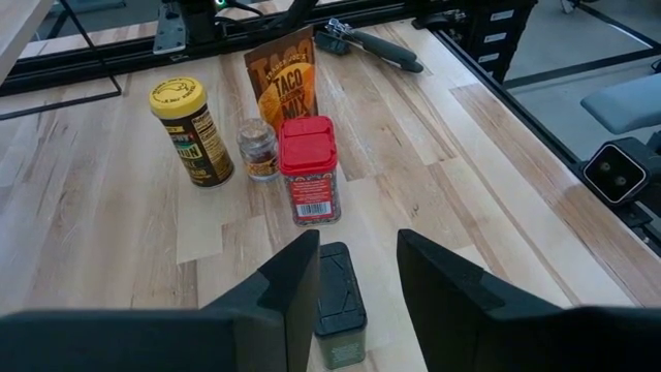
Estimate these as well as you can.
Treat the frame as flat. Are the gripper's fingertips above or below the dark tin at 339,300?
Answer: In the frame, the gripper's fingertips are above the dark tin at 339,300.
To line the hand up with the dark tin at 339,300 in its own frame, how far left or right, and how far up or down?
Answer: It's 7mm left and 71mm down.
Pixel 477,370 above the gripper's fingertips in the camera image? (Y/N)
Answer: N.
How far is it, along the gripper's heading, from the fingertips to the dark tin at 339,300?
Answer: 63mm in the pointing direction.
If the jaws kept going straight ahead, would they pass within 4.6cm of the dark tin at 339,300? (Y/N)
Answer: N.
